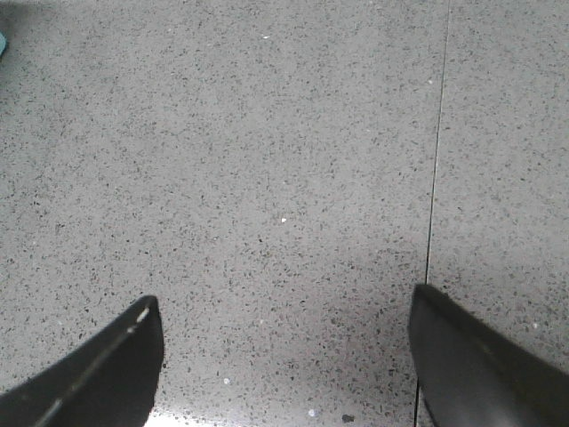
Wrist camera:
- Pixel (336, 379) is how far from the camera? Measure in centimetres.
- 28.3cm.
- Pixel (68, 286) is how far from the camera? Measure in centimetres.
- 33.4cm.
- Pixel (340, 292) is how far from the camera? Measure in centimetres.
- 30.3cm.
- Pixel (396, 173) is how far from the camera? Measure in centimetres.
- 33.1cm.
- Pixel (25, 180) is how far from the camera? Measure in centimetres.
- 37.7cm.
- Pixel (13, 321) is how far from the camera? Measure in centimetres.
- 32.9cm.
